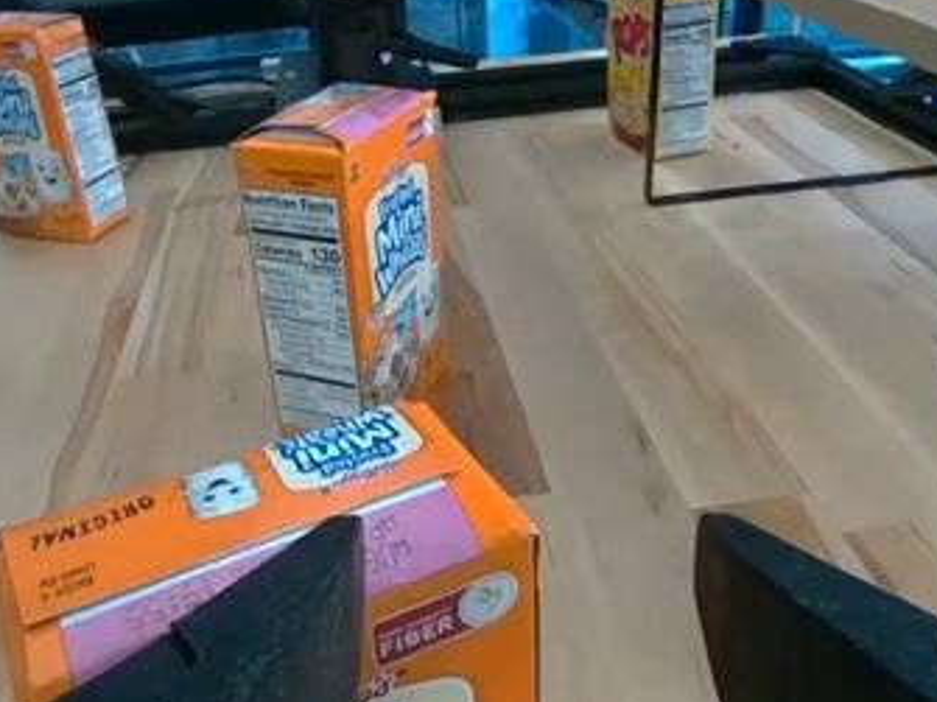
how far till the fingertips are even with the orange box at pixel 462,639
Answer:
0.6 inches
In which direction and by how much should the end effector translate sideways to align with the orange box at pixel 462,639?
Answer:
left: 0.4 inches
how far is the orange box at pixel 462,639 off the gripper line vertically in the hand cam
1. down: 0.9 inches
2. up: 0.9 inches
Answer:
1
